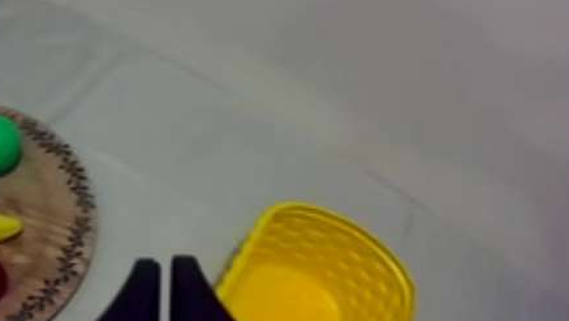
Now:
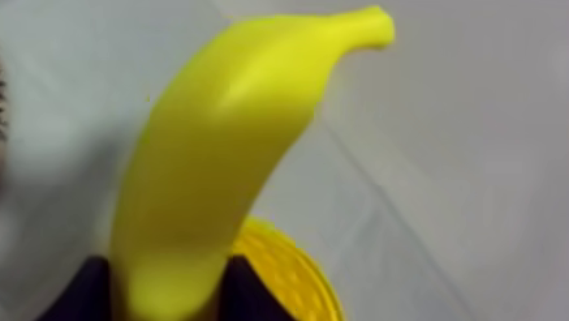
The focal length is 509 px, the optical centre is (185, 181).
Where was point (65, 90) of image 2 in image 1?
[131, 167]
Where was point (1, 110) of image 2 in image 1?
[86, 187]
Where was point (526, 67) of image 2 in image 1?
[460, 34]
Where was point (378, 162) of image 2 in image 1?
[388, 167]
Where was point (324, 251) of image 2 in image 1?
hidden
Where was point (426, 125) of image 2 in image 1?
[411, 117]
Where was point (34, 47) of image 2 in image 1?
[98, 142]
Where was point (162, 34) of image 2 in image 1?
[191, 116]
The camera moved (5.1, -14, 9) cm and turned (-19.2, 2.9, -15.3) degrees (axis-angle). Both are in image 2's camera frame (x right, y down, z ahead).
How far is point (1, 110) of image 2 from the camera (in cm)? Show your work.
In image 1: (86, 187)
Lens distortion: too large to triangulate
Depth by eye ≈ 41.5 cm
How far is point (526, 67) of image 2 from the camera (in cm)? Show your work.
In image 1: (460, 34)
Lens distortion: too large to triangulate
Depth by eye ≈ 35.6 cm
